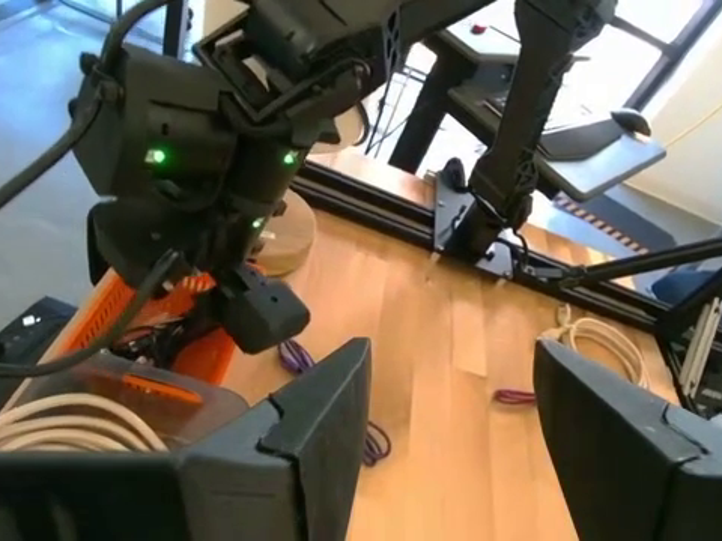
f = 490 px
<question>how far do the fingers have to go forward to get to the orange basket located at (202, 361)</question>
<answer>11.2 in.</answer>
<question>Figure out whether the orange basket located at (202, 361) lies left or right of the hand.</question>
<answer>Left.</answer>
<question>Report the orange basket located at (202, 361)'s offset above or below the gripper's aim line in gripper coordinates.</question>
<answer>Down: 6.5 in.</answer>
